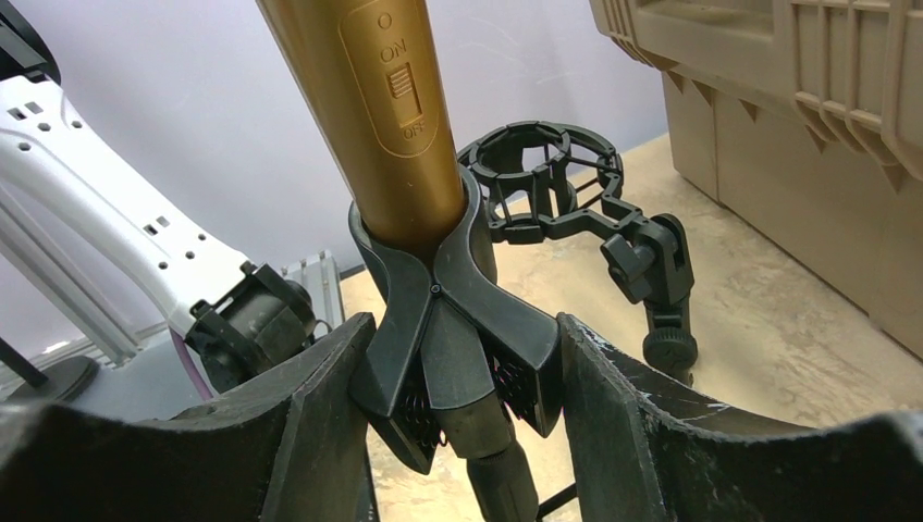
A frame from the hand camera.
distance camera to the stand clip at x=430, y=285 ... 13 centimetres
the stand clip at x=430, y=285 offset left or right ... 1 centimetre to the left
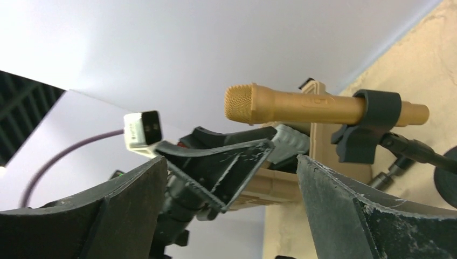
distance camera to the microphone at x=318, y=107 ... 26 centimetres
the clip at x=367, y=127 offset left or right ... 16 centimetres to the right
